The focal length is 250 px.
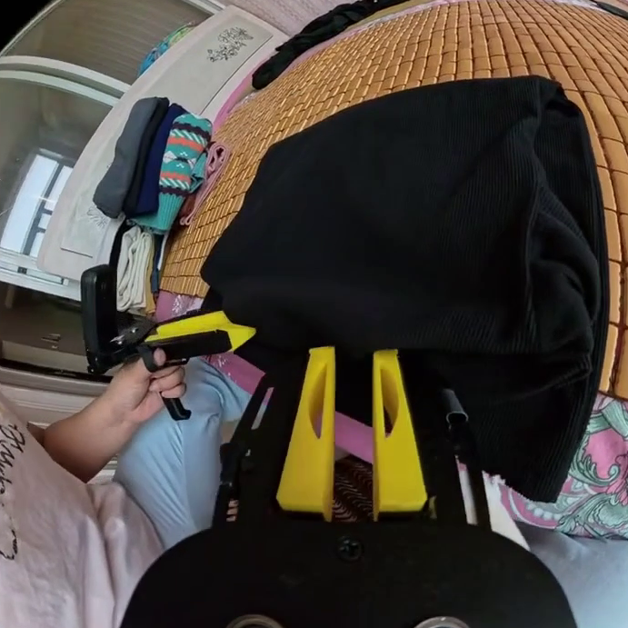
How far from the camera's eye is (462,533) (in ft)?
0.11

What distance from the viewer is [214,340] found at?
192 millimetres

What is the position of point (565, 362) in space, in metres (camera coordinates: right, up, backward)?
(0.112, -0.018, -0.076)

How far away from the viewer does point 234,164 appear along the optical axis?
49.5 centimetres

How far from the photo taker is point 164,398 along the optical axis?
0.24 m

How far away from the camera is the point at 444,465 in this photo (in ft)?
0.18

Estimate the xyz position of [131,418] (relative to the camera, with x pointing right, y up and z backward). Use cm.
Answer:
(-19.8, -10.1, -21.8)

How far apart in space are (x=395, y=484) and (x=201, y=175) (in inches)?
25.32

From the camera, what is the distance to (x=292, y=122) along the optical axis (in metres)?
0.38

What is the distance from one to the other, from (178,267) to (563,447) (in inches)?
26.01

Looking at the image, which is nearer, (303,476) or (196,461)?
(303,476)

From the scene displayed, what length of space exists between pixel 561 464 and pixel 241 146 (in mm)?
692

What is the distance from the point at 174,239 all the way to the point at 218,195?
0.28m

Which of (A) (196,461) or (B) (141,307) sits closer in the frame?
(A) (196,461)

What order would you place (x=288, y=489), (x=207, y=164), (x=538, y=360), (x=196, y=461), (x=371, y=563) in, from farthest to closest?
(x=207, y=164) > (x=196, y=461) > (x=538, y=360) > (x=288, y=489) > (x=371, y=563)

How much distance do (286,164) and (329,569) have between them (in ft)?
1.03

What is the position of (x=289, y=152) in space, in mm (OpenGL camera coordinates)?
(-33, 188, -268)

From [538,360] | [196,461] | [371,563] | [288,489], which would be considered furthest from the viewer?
[196,461]

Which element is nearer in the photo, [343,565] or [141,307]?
[343,565]

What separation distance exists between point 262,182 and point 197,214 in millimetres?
342

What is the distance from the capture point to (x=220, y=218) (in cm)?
42.3

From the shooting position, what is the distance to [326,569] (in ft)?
0.11

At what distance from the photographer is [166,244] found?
2.221ft
